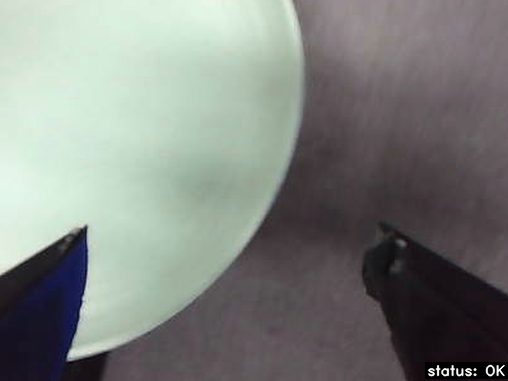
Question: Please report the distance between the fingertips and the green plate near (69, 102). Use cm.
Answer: 15.9

